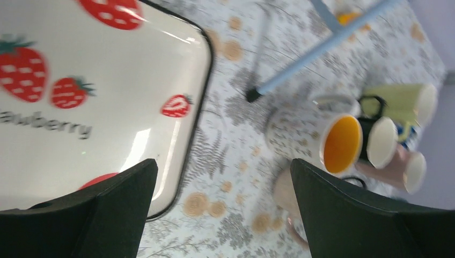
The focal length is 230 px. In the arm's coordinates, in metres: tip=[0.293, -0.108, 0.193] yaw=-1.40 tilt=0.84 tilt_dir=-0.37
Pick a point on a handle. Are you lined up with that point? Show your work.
Handle: at (323, 99)
Spot straight below the gripper: (159, 123)
Error right in the picture ≈ 0.272 m
Error up in the picture ≈ 0.029 m
Picture right, in the arm's axes = (cos(yaw), sin(yaw)) = (cos(-1.40), sin(-1.40)) = (0.170, -0.985)
Picture up, in the arm's axes = (-sin(yaw), cos(yaw)) = (0.985, 0.170)
Move = error right × picture right + error up × picture up = 0.272 × (0.170, -0.985) + 0.029 × (0.985, 0.170) = (0.075, -0.263) m
Target = tip + move = (0.293, -0.108) + (0.075, -0.263) = (0.368, -0.371) m
Distance to move = √(0.075² + (-0.263)²) = 0.273 m
Lined up (within 0.02 m)? 0.273 ≥ 0.02, so no
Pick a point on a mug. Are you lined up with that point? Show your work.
Mug: at (312, 134)
Spot straight below the gripper: (159, 123)
Error right in the picture ≈ 0.177 m
Error up in the picture ≈ -0.014 m
Picture right, in the arm's axes = (cos(yaw), sin(yaw)) = (cos(-1.40), sin(-1.40)) = (0.170, -0.985)
Picture up, in the arm's axes = (-sin(yaw), cos(yaw)) = (0.985, 0.170)
Move = error right × picture right + error up × picture up = 0.177 × (0.170, -0.985) + (-0.014) × (0.985, 0.170) = (0.016, -0.177) m
Target = tip + move = (0.293, -0.108) + (0.016, -0.177) = (0.309, -0.285) m
Distance to move = √(0.016² + (-0.177)²) = 0.178 m
Lined up (within 0.02 m)? 0.178 ≥ 0.02, so no
